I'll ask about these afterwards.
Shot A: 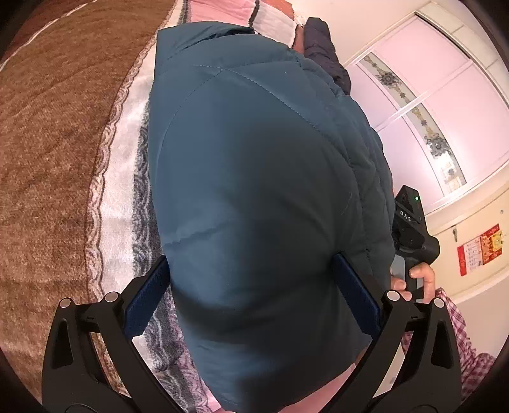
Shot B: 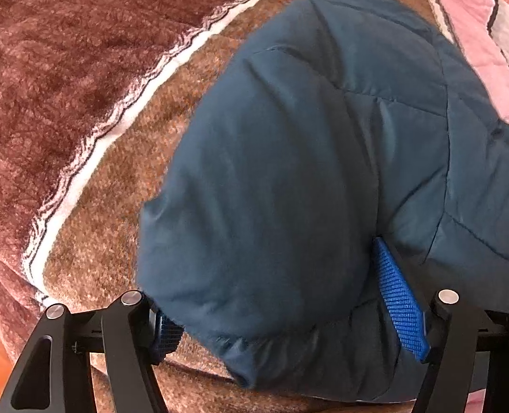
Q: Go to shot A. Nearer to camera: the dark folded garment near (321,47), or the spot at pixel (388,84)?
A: The dark folded garment near (321,47)
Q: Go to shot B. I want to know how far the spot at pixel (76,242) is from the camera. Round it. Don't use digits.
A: Fourteen centimetres
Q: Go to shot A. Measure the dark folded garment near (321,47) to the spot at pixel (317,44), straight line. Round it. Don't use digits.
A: Four centimetres
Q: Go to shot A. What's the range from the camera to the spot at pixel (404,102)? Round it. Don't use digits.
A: One hundred twenty-six centimetres
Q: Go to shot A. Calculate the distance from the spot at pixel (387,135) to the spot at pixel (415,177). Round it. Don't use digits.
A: Fifty centimetres
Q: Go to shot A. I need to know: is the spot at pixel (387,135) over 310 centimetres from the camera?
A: No
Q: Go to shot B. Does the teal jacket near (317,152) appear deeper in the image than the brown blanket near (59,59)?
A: No
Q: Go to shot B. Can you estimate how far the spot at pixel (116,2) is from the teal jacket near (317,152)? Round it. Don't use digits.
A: Twenty-five centimetres
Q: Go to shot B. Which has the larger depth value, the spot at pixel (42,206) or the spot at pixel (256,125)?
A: The spot at pixel (42,206)
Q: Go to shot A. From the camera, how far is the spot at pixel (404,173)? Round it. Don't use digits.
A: One hundred thirty-seven centimetres
